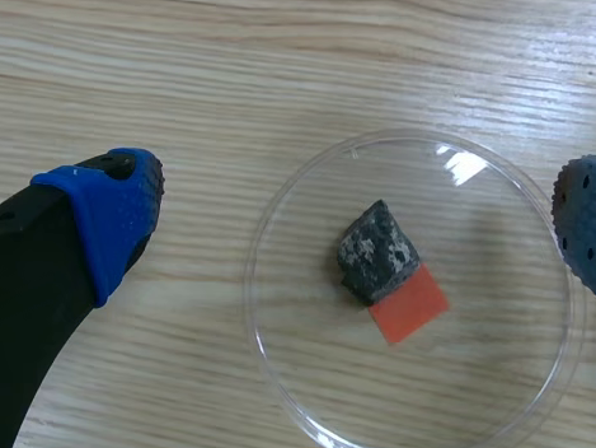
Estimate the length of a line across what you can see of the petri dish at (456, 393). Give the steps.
True size ≈ 10.1 cm
Edges: (245, 297), (583, 297)
Apparent size = 583 - 245 = 338 px
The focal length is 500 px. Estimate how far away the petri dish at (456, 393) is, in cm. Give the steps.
Depth = focal length * true size / apparent size = 500 * 10.1 / 338 = 14.9 cm
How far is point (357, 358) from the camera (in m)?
0.149
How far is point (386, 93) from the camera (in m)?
0.160
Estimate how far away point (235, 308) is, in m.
0.154
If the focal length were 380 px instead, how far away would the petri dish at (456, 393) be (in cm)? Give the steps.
Depth = focal length * true size / apparent size = 380 * 10.1 / 338 = 11.4 cm
